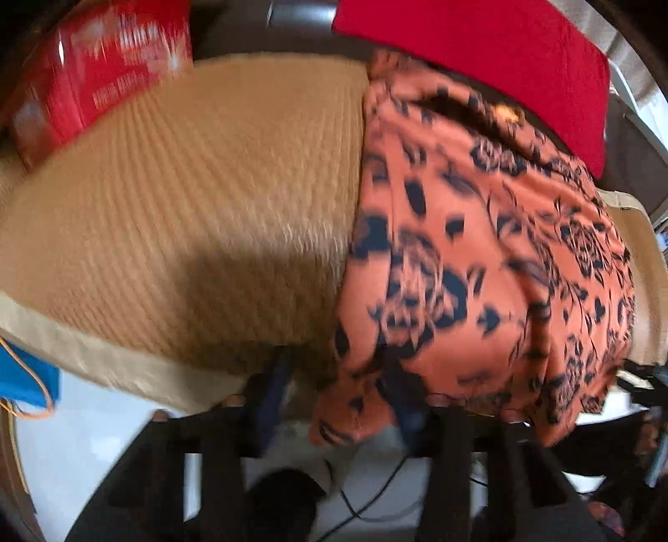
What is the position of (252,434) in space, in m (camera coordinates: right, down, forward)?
(-0.023, 0.043, 0.063)

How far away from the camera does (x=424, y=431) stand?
6.7 centimetres

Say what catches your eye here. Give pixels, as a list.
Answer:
- red blanket (480, 54)
- blue container (25, 375)
- red gift box (96, 75)
- woven tan mat (188, 188)

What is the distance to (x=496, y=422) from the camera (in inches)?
2.45

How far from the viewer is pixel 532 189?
21.3cm

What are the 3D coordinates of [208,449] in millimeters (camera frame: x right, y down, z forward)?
(-33, 43, 52)

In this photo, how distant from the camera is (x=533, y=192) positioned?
212mm

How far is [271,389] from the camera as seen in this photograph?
0.263 ft

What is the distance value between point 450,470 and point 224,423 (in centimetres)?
6.4

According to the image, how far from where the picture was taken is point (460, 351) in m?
0.137

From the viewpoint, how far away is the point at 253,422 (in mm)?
66

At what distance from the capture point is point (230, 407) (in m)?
0.070
